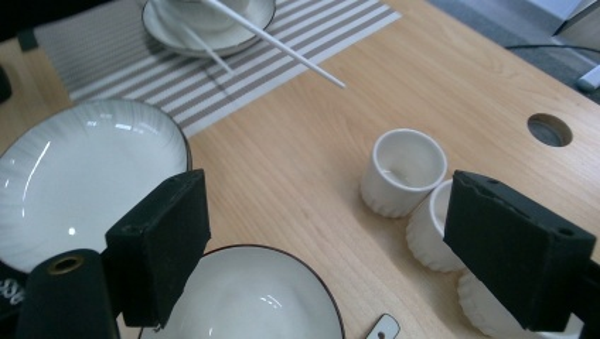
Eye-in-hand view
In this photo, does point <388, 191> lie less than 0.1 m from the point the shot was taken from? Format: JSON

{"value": false}

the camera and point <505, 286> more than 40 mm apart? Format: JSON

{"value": true}

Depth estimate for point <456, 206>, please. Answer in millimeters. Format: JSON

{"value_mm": 88}

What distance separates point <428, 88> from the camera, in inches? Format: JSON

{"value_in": 15.4}

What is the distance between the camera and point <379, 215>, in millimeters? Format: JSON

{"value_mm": 304}

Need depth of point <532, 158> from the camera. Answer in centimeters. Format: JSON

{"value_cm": 34.0}

